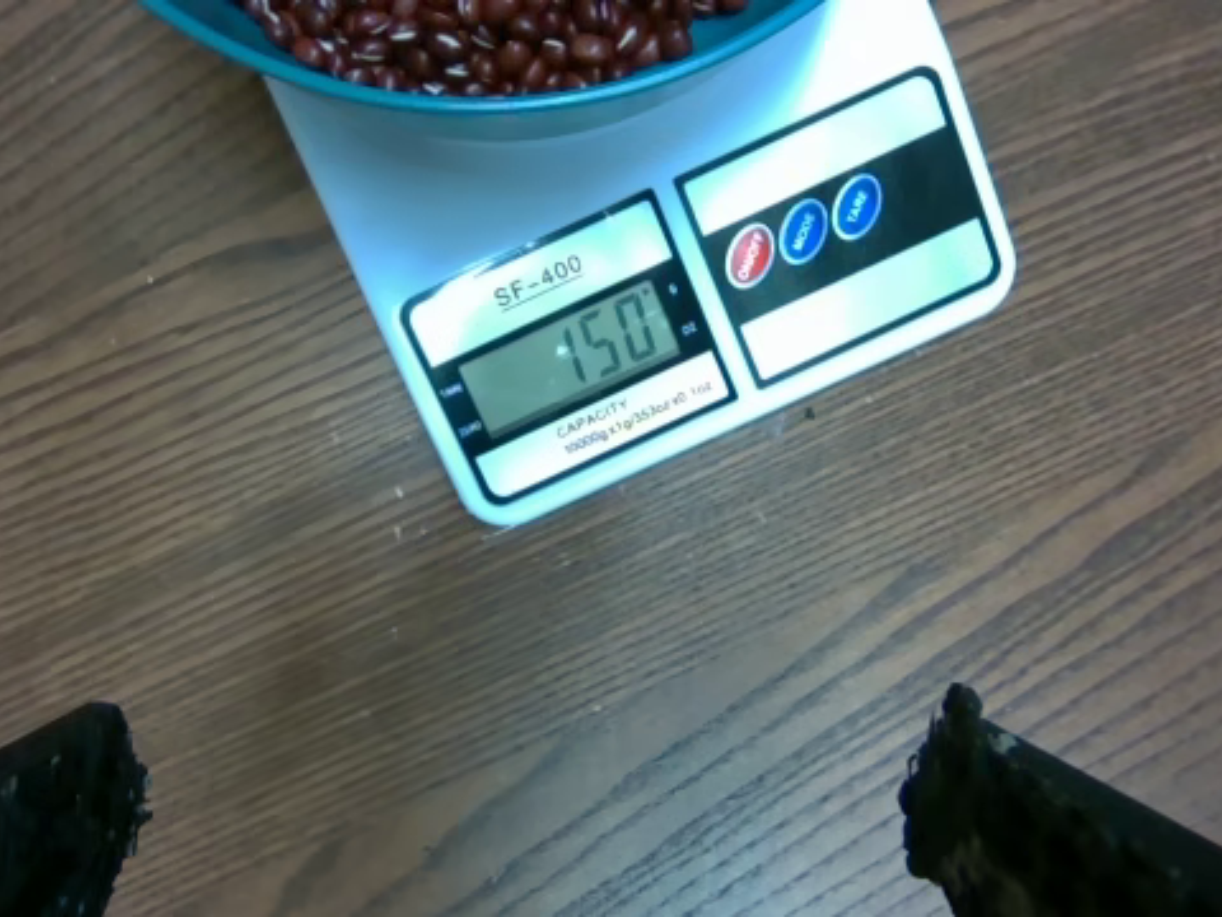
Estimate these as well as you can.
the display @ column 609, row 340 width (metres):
0.020
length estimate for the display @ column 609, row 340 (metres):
0.052
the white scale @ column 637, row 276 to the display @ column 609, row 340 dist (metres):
0.017
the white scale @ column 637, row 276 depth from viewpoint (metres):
0.203
